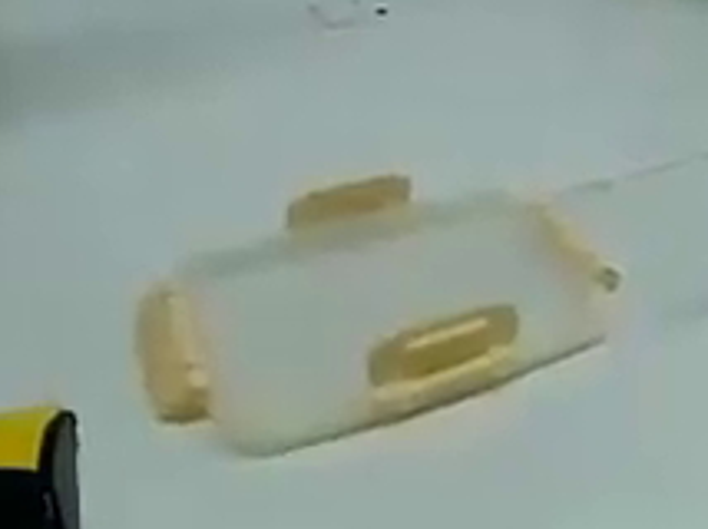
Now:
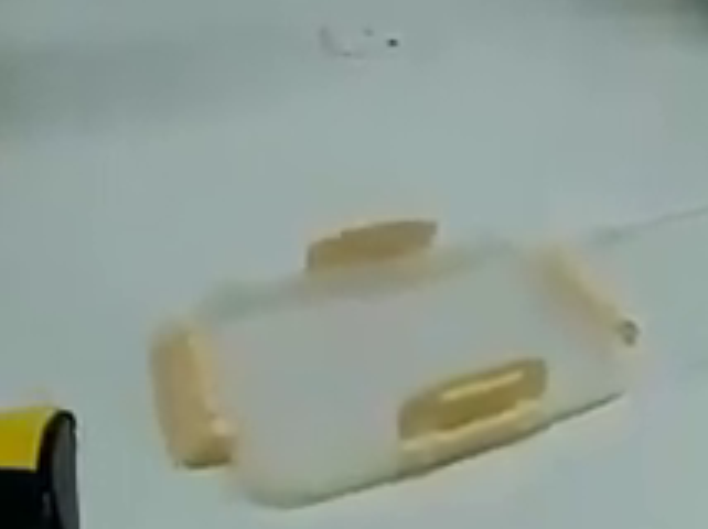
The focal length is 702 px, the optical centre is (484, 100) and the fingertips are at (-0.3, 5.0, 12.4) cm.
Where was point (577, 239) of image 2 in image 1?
[562, 192]
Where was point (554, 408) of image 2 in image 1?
[531, 354]
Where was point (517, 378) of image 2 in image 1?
[484, 324]
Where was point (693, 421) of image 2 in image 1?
[673, 366]
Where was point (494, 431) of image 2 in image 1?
[468, 378]
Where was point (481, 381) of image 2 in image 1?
[448, 328]
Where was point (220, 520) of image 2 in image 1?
[200, 473]
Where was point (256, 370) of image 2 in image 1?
[237, 327]
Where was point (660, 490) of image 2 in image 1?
[638, 435]
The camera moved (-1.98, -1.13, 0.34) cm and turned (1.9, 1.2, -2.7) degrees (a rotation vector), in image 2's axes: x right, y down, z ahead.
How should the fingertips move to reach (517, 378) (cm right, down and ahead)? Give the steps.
Match in image 1: (484, 324)
Lens distortion: large, but it mostly cancels out here
With the camera's turn undone = (484, 324) rotated by (-1.9, -1.2, 2.7) degrees = (458, 349)
Disparity in x = 458 - 517 = -59 px
Pixels from centre = 458 - 484 = -26 px
Depth = (focal length * move right - pixels from centre * move ahead) / disparity = (702 * (-1.98) - (-26) * 0.34) / (-59) = (-1389.96 - (-8.84)) / (-59) = -1381.12 / (-59) = 23.4 cm
Right of the camera ~ 1.2 cm
Down from the camera ~ 9.8 cm
Offset = (right, down, depth) - fingertips = (1.2, 9.8, 23.4) - (-0.3, 5.0, 12.4) = (1.5, 4.8, 11.0) cm
Between the fingers? no
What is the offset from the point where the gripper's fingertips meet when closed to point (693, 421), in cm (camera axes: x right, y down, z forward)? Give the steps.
Match in image 1: (673, 366)
Lens distortion: too large to triangulate
Estimated depth ~ 26.5 cm
Right of the camera ~ 8.8 cm
Down from the camera ~ 13.6 cm
Offset = (right, down, depth) - fingertips = (8.8, 13.6, 26.5) - (-0.3, 5.0, 12.4) = (9.1, 8.6, 14.1) cm
Between the fingers? no
